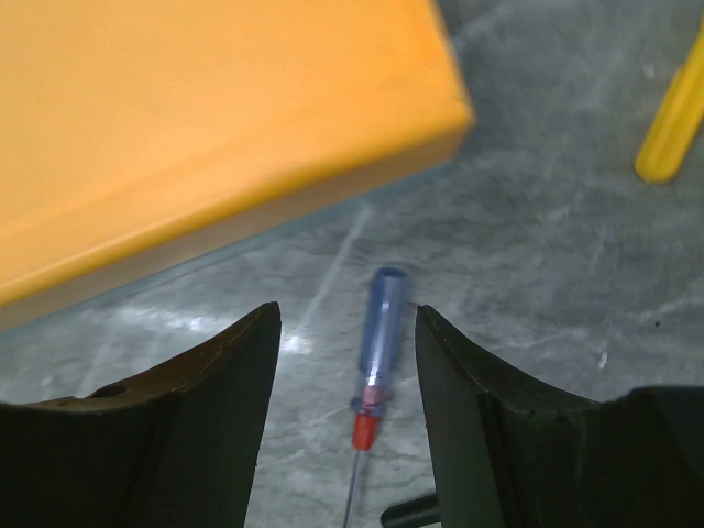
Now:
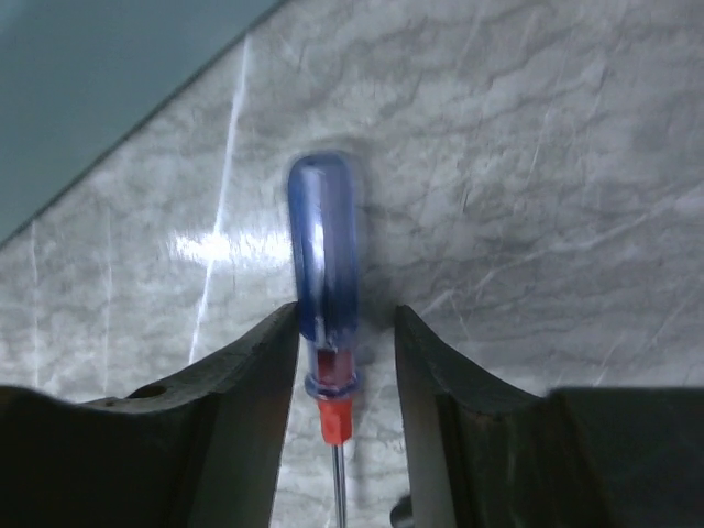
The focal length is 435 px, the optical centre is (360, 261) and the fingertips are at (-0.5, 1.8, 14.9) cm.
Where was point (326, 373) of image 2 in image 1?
[367, 397]
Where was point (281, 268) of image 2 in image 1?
[350, 329]
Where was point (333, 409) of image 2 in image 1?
[366, 423]
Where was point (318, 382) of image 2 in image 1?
[364, 402]
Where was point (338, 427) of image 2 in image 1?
[368, 436]
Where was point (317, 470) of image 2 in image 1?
[332, 479]
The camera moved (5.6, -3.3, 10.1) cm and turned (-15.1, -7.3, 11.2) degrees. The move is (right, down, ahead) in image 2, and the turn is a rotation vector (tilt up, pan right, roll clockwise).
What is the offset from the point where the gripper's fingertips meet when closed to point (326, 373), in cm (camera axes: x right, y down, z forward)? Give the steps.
In image 1: (367, 397)
Lens distortion: small
With the camera's turn undone = (367, 397) rotated by (15.1, 7.3, -11.2) degrees = (436, 271)
Shift in x = 436 - 326 = 110 px
Pixels from centre = 436 - 360 = 76 px
Depth = (focal length * move right - pixels from centre * move ahead) / shift = (435 * 5.6 - 76 * 10.1) / 110 = (2436 - 767.6) / 110 = 1668.4 / 110 = 15.2 cm
Right of the camera = (x - centre x) * depth / focal length = (326 - 360) * 15.2 / 435 = -1.2 cm
Down from the camera = (y - centre y) * depth / focal length = (373 - 261) * 15.2 / 435 = 3.9 cm
From the fingertips = (right, down, depth) - fingertips = (-1.2, 3.9, 15.2) - (-0.5, 1.8, 14.9) = (-0.7, 2.1, 0.3) cm
Would the fingertips close on that exact spot? maybe
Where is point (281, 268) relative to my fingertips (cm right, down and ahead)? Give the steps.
In image 1: (350, 329)
Lens distortion: small
With the camera's turn undone = (350, 329) rotated by (15.1, 7.3, -11.2) degrees = (408, 209)
Shift in x = 408 - 281 = 127 px
Pixels from centre = 408 - 360 = 48 px
Depth = (focal length * move right - pixels from centre * move ahead) / shift = (435 * 5.6 - 48 * 10.1) / 127 = (2436 - 484.8) / 127 = 1951.2 / 127 = 15.4 cm
Right of the camera = (x - centre x) * depth / focal length = (281 - 360) * 15.4 / 435 = -2.8 cm
Down from the camera = (y - centre y) * depth / focal length = (268 - 261) * 15.4 / 435 = 0.2 cm
From the fingertips = (right, down, depth) - fingertips = (-2.8, 0.2, 15.4) - (-0.5, 1.8, 14.9) = (-2.3, -1.6, 0.5) cm
Would the fingertips close on that exact spot? no
